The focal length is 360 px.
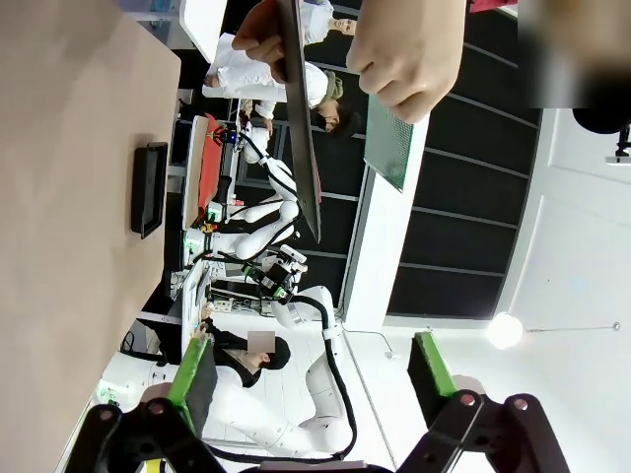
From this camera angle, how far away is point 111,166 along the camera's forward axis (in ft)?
1.645

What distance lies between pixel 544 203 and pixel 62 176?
5.812m

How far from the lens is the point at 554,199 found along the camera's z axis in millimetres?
4464

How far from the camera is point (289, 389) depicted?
3.946 meters

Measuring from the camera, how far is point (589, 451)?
275.2 centimetres

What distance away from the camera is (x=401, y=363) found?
14.999 feet

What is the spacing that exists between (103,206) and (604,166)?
5134 mm

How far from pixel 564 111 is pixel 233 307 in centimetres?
570.9

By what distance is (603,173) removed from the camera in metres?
3.476

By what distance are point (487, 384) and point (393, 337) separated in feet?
5.230

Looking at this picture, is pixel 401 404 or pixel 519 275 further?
pixel 519 275

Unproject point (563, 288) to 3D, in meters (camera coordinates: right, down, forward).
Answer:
(3.526, 0.658, 4.187)

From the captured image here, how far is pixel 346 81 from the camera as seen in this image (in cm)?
427.8

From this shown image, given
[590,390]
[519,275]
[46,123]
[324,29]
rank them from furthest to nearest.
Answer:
[519,275] > [590,390] > [324,29] > [46,123]

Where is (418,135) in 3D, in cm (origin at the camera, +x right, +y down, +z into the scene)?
(135.4, -139.2, 440.4)

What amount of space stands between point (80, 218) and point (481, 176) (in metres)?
5.363

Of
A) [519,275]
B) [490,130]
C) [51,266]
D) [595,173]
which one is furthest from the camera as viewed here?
[519,275]

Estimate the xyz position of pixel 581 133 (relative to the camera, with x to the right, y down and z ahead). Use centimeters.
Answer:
(373.0, -151.9, 385.3)

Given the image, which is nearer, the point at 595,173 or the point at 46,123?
the point at 46,123

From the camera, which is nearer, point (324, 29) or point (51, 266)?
point (51, 266)

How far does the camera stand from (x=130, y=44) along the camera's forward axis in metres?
0.458

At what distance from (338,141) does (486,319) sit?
13.172 ft

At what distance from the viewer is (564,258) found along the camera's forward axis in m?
4.211
